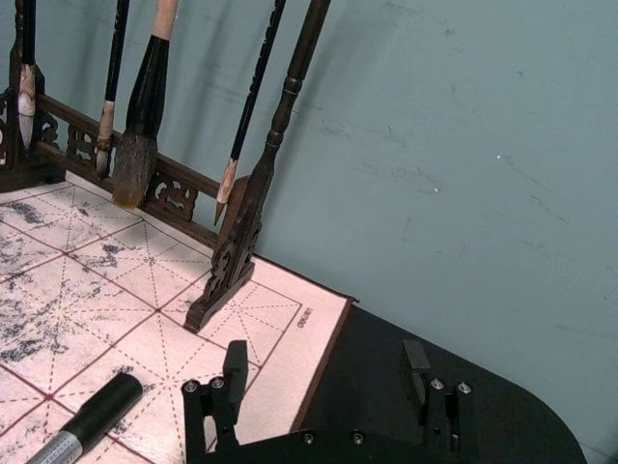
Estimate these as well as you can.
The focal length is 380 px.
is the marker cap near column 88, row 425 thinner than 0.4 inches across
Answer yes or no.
no
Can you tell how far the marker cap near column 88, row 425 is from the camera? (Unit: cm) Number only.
21
